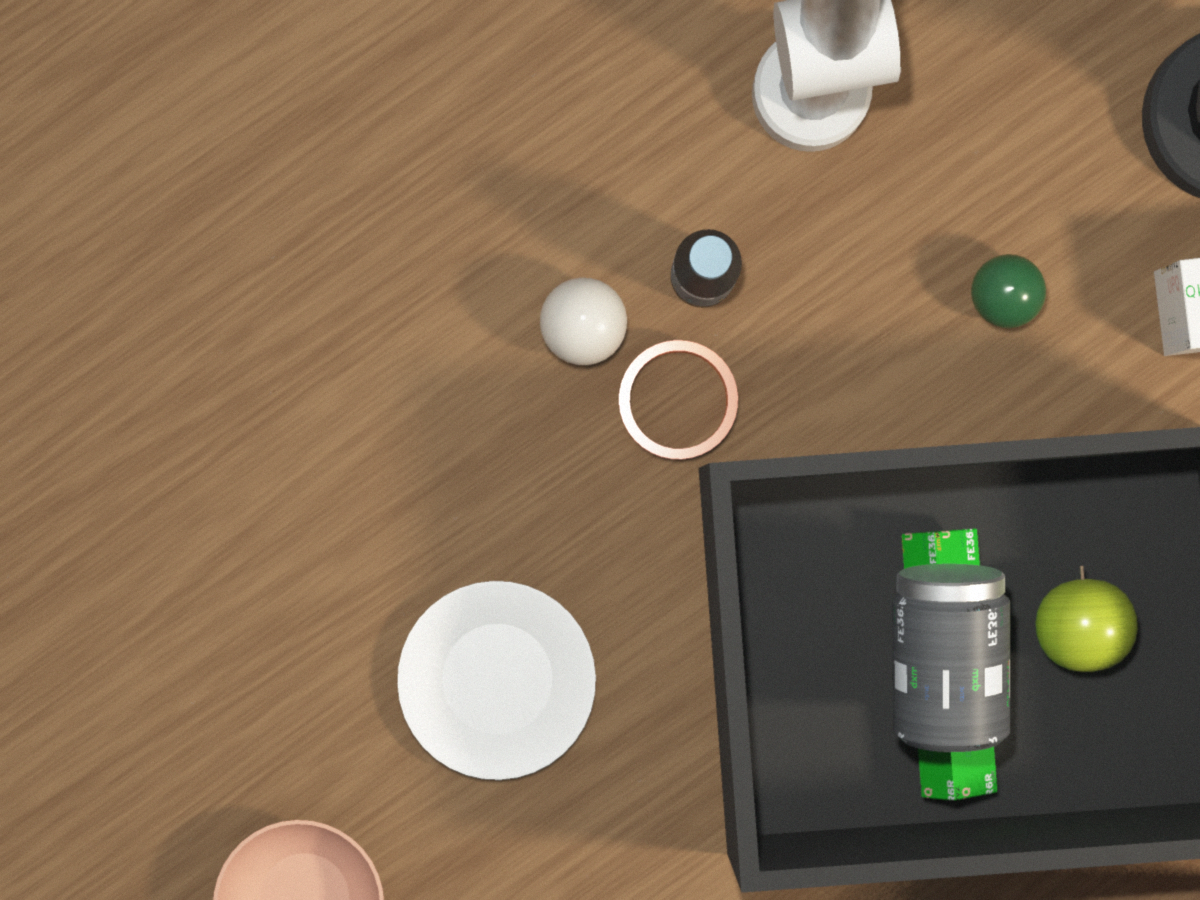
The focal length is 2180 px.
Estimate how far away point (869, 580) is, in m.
1.69
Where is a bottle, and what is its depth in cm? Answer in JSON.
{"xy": [705, 268], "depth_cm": 157.5}
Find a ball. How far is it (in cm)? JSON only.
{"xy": [1008, 291], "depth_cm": 164.6}
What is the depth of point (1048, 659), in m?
1.69
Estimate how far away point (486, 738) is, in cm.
168.7
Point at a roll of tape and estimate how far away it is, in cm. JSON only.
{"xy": [712, 362], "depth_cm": 167.7}
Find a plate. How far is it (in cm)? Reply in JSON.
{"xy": [496, 680], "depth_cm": 169.0}
